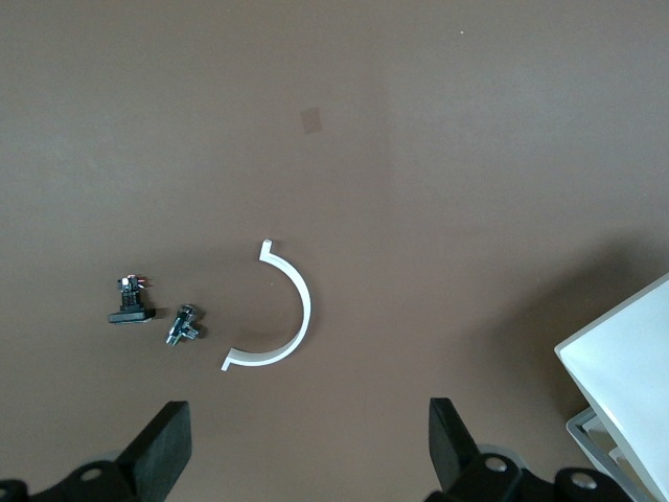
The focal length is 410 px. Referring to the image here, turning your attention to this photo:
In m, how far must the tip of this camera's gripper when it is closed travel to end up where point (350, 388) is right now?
0.448

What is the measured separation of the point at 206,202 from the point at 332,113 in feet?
0.671

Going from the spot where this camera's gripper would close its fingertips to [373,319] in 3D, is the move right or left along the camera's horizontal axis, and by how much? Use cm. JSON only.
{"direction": "right", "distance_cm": 6.1}

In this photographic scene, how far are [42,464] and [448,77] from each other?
81.9 centimetres

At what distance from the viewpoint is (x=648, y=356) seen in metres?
0.423

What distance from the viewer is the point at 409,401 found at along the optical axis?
0.594 metres

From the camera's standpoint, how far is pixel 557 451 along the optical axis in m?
0.605

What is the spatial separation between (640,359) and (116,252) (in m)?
0.650

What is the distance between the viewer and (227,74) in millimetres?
512

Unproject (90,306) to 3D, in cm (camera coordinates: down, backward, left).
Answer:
(7.3, -57.3, 35.2)

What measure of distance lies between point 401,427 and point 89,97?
24.67 inches

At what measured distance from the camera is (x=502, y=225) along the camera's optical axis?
543mm

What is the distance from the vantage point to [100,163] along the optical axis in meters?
0.535

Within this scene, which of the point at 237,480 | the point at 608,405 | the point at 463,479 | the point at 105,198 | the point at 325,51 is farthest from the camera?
the point at 237,480

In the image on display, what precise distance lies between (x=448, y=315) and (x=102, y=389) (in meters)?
0.519

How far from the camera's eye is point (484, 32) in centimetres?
49.8

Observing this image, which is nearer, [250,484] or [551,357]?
[551,357]

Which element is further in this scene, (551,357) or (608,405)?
(551,357)

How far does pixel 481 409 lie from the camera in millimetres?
594

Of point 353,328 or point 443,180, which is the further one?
point 353,328

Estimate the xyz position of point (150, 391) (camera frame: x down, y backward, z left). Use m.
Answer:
(0.202, -0.596, 0.278)

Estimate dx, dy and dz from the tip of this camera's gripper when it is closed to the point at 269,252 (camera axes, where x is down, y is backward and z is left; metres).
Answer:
(-0.066, -0.383, 0.082)

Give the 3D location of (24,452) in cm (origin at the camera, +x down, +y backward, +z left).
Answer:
(30.2, -61.8, 48.1)

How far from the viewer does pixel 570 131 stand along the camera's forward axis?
51.9 cm

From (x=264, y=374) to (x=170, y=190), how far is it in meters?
0.290

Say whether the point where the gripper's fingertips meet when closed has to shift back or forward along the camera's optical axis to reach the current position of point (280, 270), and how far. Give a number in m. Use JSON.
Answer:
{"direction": "forward", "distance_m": 0.395}

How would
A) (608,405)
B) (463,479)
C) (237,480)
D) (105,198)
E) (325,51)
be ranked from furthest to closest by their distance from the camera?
(237,480)
(105,198)
(325,51)
(608,405)
(463,479)
